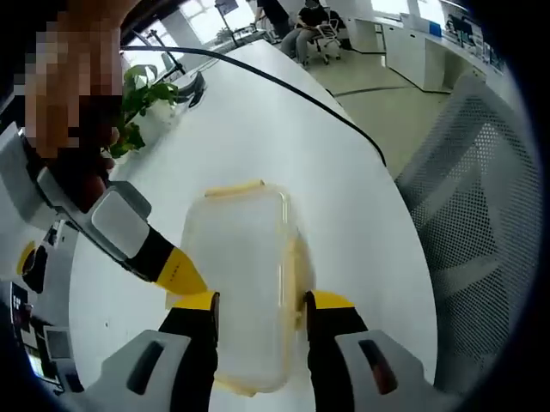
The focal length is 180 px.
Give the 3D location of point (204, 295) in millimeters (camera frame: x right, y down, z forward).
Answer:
(-40, 53, 94)

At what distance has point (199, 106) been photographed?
506 millimetres

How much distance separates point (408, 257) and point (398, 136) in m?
1.459

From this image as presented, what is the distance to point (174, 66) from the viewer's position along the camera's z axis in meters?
1.296

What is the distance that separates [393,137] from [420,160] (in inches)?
54.36

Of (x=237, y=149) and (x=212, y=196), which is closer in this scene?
(x=212, y=196)

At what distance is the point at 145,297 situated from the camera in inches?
8.87

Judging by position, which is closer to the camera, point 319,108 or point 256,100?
point 319,108

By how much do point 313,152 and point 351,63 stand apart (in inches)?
113.87

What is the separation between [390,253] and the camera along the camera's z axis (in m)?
0.152

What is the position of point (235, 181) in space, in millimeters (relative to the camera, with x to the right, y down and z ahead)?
(-53, -39, 268)

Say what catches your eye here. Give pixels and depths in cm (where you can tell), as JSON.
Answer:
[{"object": "clear plastic container", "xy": [245, 283]}, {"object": "potted plant", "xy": [142, 103], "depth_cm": 36.9}, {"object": "black cable", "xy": [293, 89]}, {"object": "white table", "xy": [258, 129], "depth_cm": 31.5}]

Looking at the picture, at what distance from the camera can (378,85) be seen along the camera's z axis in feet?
4.847

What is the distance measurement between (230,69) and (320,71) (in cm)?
200.2

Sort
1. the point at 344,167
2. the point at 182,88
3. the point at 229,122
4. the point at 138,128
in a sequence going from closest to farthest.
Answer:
the point at 344,167, the point at 229,122, the point at 138,128, the point at 182,88

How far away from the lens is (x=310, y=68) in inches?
81.89

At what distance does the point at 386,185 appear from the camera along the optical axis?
186 mm

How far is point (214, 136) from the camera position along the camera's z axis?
1.181ft
